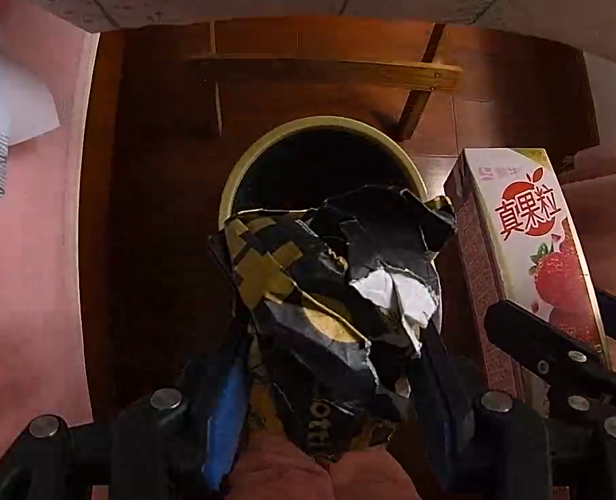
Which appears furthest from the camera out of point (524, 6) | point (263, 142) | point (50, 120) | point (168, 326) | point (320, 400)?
point (168, 326)

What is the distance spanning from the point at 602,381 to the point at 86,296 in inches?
19.54

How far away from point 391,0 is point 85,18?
165mm

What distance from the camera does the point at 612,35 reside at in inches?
7.10

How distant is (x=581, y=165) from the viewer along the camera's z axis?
58.9cm

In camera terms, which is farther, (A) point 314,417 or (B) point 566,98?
(B) point 566,98

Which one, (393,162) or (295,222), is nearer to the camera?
(295,222)

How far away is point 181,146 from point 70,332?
1.316 feet

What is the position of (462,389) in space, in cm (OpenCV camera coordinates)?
(3.2, 2.9, 8.0)

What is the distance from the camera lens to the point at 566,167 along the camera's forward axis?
2.167ft

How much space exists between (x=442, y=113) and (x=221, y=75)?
412 millimetres

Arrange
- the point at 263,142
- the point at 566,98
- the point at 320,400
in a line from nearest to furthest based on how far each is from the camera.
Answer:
the point at 320,400 < the point at 263,142 < the point at 566,98

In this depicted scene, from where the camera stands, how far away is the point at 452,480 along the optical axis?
0.065 meters

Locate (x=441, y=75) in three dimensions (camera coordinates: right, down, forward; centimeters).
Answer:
(19.6, -25.5, 55.7)

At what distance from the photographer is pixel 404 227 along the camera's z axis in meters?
0.108

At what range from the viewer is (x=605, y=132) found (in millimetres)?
639

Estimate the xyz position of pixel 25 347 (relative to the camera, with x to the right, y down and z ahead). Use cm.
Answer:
(-22.1, 8.1, 26.9)

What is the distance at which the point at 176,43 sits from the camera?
2.174 ft

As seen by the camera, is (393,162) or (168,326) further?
(168,326)

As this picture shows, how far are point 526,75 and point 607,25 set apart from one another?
2.238 feet

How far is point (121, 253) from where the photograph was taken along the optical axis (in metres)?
0.656

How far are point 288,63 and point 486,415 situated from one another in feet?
1.790

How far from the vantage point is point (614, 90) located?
599 mm
